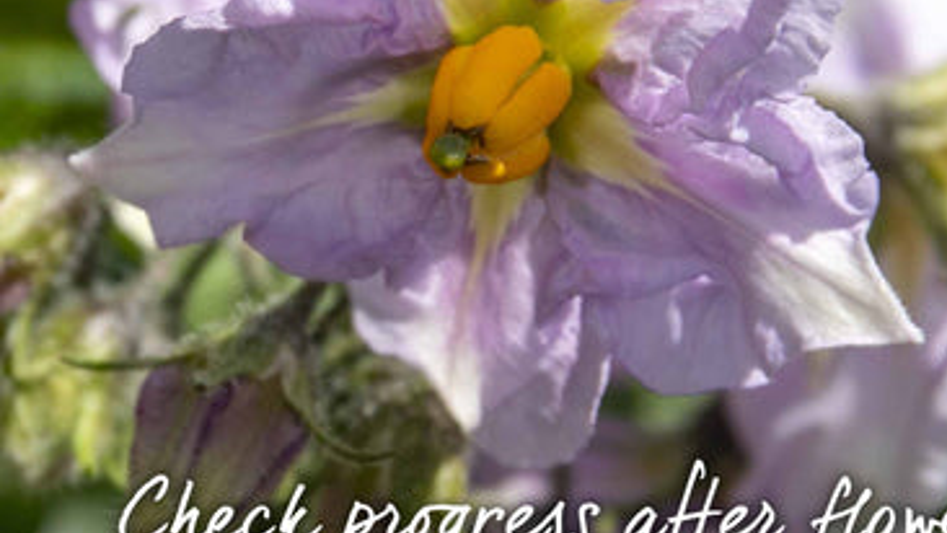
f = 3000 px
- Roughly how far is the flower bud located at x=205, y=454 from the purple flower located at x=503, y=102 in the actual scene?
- ~20 millimetres
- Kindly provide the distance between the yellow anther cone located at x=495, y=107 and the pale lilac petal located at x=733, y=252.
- ~12 millimetres
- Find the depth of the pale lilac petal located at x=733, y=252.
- ~126 millimetres
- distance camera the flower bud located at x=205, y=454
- ~129 millimetres
